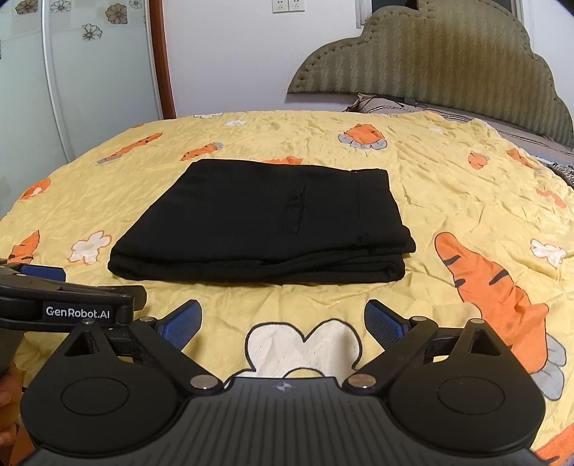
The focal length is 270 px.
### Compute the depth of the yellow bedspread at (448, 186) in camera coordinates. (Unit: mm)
about 340 millimetres

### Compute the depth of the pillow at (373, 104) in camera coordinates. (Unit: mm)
about 1022 millimetres

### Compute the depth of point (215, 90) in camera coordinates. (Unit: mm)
about 1336 millimetres

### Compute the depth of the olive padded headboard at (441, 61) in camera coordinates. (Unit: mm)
about 991 millimetres

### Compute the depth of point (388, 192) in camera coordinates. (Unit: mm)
about 283 millimetres

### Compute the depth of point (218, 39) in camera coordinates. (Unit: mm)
about 1143 millimetres

